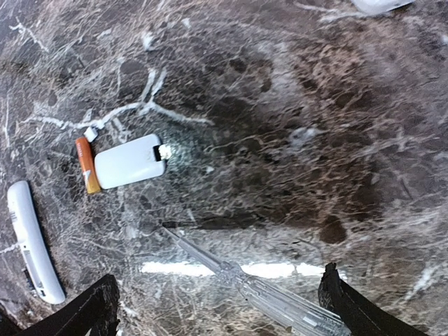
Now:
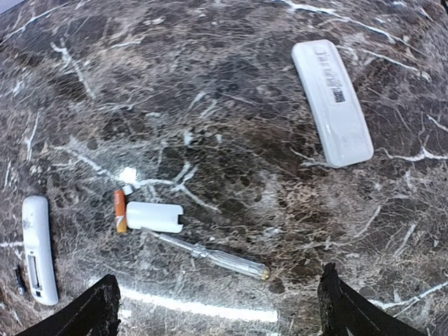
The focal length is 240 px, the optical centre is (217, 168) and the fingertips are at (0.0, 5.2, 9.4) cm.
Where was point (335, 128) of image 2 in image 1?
out of view
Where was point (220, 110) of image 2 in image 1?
out of view
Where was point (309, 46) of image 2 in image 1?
out of view
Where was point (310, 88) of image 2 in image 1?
out of view
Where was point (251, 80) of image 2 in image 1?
out of view
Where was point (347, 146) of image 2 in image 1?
out of view
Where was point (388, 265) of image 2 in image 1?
out of view
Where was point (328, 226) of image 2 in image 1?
[395, 110]
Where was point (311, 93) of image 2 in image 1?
out of view
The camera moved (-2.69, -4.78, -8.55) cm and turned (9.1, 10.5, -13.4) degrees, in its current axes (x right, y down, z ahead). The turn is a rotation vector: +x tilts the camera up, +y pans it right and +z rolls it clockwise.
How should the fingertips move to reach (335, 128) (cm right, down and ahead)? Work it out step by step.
Match in image 1: out of view, so can't triangulate
Depth by eye ≈ 19.8 cm
Right of the camera ≈ 10.7 cm
Down from the camera ≈ -3.6 cm
Offset = (right, down, depth) - fingertips = (10.7, -3.6, 19.8) - (0.0, 5.2, 9.4) = (10.7, -8.8, 10.4) cm
Between the fingers? no
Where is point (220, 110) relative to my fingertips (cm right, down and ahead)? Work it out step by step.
Match in image 1: out of view, so can't triangulate
Depth by eye ≈ 23.3 cm
Right of the camera ≈ 0.3 cm
Down from the camera ≈ -5.8 cm
Offset = (right, down, depth) - fingertips = (0.3, -5.8, 23.3) - (0.0, 5.2, 9.4) = (0.3, -11.0, 13.9) cm
Between the fingers? no
